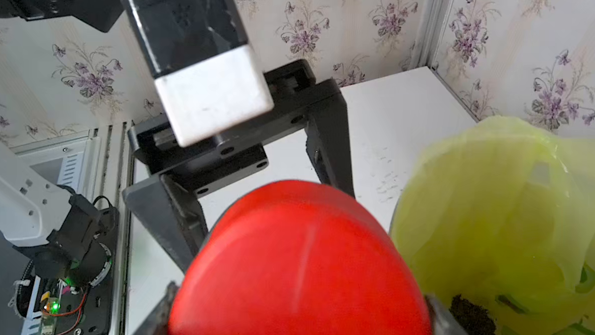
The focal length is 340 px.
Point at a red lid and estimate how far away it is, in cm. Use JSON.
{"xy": [302, 327], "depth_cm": 7.5}
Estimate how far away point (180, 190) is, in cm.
17.2
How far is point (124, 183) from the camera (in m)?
0.649
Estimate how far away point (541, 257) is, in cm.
33.2
